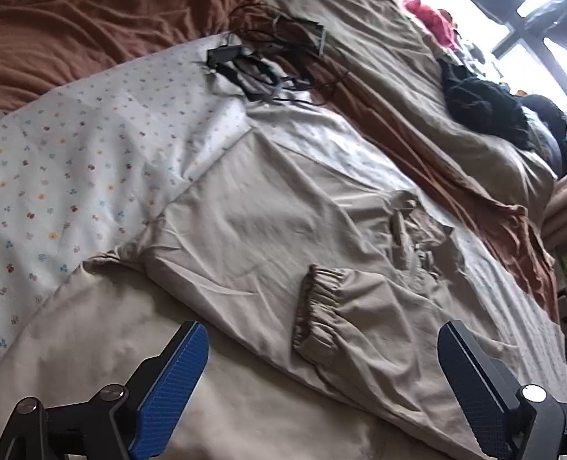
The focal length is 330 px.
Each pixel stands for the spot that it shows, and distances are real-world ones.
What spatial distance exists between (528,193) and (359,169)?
0.793m

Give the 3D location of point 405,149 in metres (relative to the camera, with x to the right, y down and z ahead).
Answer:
(0.266, -0.179, 0.688)

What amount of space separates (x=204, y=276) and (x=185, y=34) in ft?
1.585

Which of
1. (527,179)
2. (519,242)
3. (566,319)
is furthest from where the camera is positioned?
(566,319)

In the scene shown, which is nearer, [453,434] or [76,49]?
[453,434]

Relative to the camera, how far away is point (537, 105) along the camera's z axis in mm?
1437

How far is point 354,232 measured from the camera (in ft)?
1.477

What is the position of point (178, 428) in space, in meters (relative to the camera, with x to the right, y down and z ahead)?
(-0.081, 0.145, 0.206)

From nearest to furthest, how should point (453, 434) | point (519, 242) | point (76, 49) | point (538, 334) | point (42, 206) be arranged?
point (42, 206)
point (453, 434)
point (76, 49)
point (538, 334)
point (519, 242)

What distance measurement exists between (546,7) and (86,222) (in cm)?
243.5

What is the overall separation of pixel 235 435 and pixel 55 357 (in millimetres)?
152

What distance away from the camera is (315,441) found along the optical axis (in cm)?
26.2

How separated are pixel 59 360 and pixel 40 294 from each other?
0.181ft

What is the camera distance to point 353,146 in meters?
0.613

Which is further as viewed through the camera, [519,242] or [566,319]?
[566,319]

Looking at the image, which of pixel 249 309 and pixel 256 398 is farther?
pixel 249 309

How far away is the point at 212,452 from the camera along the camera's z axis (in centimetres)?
20.3

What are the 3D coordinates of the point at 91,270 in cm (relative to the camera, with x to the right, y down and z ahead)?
(-16.1, 3.3, 24.3)

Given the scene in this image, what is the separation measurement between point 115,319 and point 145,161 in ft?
0.598

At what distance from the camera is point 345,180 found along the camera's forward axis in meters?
0.524

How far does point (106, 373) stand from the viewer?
20.6 cm

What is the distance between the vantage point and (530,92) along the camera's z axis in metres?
1.544

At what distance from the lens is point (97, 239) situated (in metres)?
0.267
